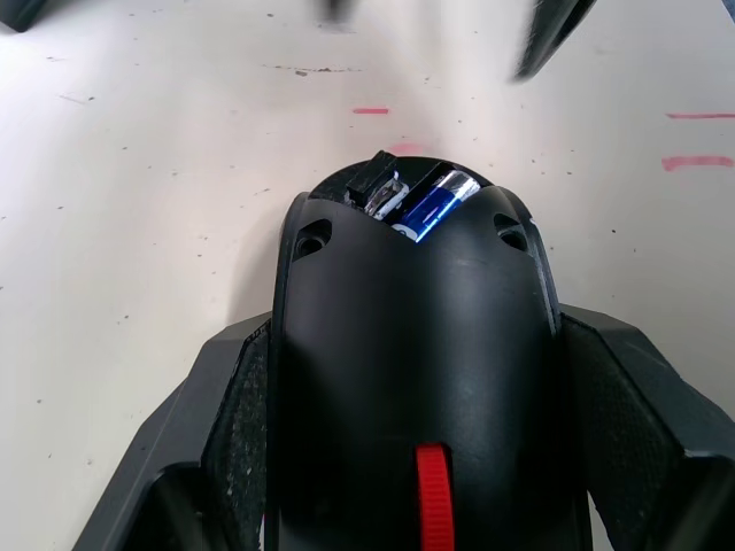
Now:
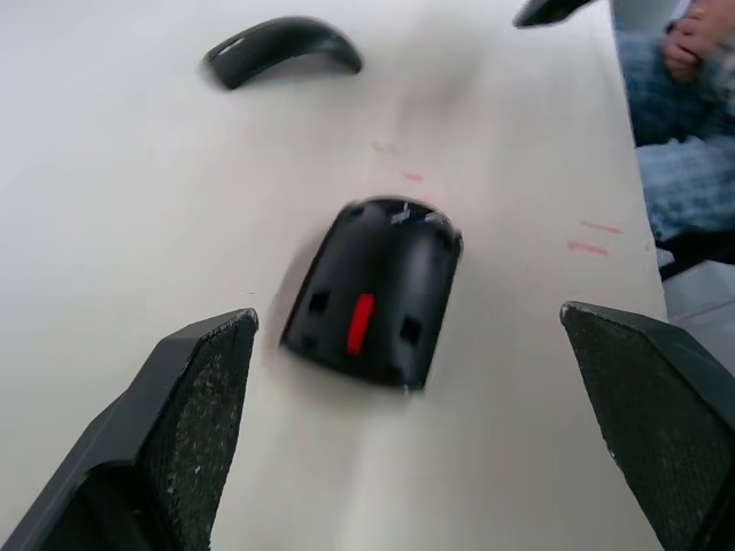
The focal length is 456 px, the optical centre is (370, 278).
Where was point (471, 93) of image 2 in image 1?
out of view
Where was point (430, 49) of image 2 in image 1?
out of view
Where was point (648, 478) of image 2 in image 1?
on the gripper
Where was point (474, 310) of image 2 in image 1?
hidden
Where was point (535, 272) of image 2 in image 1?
[635, 232]
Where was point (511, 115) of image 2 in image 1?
out of view
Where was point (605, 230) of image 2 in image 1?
[717, 116]
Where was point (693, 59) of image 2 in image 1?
out of view
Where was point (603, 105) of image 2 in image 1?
out of view
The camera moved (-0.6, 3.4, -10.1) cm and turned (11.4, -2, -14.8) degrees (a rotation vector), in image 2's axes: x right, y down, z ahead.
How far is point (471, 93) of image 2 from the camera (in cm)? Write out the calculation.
Same point in image 1: out of view, so can't triangulate
Depth ~ 32.7 cm
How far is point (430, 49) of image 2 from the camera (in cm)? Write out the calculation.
Same point in image 1: out of view, so can't triangulate
Depth ~ 36.9 cm
